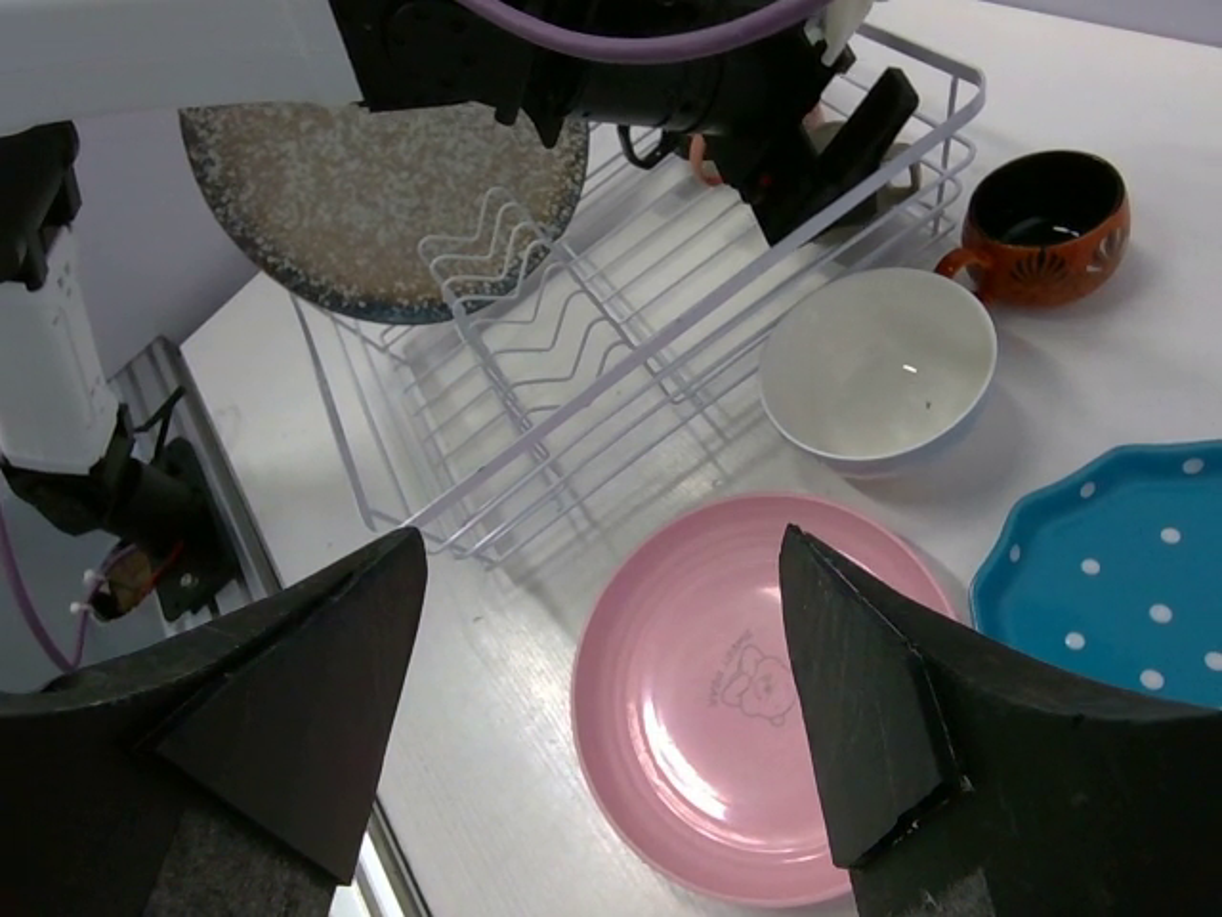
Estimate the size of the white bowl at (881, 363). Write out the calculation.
Physical size ≈ 11.9 cm
Edge pixels: (779, 428), (982, 306)
Apparent size = √((982 - 779)² + (428 - 306)²) = 237 px
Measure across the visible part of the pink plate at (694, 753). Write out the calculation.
Physical size ≈ 19.8 cm
Edge pixels: (673, 878), (812, 499)
Apparent size = √((812 - 673)² + (878 - 499)²) = 404 px
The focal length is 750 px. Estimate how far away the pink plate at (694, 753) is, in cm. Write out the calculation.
Depth = focal length × physical size / apparent size = 750 × 19.8 / 404 = 36.8 cm
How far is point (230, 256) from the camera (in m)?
0.829
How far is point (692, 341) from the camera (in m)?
0.524
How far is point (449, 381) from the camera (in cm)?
60.6
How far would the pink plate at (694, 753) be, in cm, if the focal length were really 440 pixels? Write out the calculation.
Depth = focal length × physical size / apparent size = 440 × 19.8 / 404 = 21.6 cm
